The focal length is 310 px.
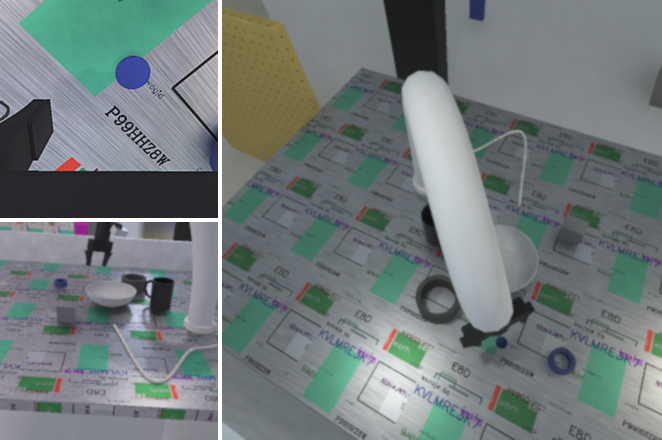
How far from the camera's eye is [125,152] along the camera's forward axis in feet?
0.816

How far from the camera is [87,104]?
0.225 metres

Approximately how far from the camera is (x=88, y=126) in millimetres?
234

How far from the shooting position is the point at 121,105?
0.228 m

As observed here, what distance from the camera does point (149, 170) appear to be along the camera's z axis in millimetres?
259

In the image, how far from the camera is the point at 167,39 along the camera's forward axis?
0.207 meters

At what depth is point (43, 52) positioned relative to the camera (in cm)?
20.5

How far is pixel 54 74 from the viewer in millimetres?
212
